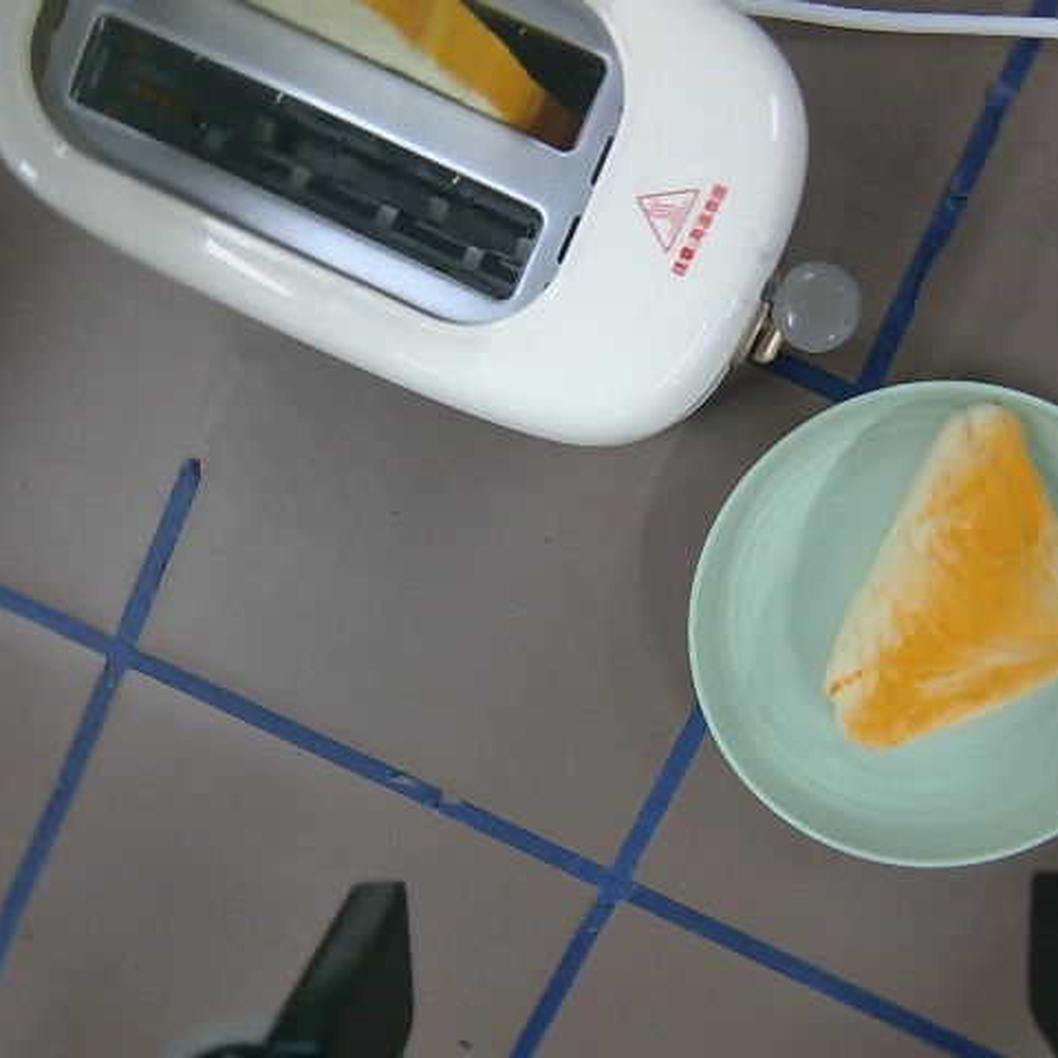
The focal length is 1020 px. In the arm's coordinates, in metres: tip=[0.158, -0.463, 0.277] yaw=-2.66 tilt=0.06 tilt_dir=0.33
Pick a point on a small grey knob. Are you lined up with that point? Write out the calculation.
Small grey knob: at (821, 300)
Going straight down, the gripper lands at: (704, 621)
Gap right in the picture: about 0.033 m
Gap up in the picture: about 0.110 m
Picture right, in the arm's axes = (cos(yaw), sin(yaw)) = (cos(-2.66), sin(-2.66)) = (-0.886, -0.463)
Picture up, in the arm's axes = (-sin(yaw), cos(yaw)) = (0.463, -0.886)
Move = gap right * picture right + gap up * picture up = 0.033 * (-0.886, -0.463) + 0.110 * (0.463, -0.886) = (0.022, -0.113) m
Goal = tip + move = (0.158, -0.463) + (0.022, -0.113) = (0.180, -0.576) m
Distance to move = sqrt(0.022^2 + (-0.113)^2) = 0.115 m
Lined up (within 0.02 m)? 0.115 >= 0.02, so no
